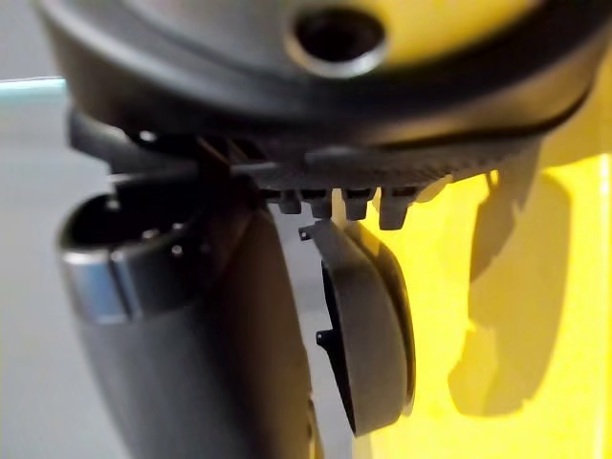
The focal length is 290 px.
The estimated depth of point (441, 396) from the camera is 15.5cm.
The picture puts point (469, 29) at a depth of 4.6cm.
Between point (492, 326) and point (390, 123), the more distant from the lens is point (492, 326).
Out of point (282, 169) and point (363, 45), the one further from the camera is point (282, 169).
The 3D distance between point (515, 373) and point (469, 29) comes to 10.5cm.
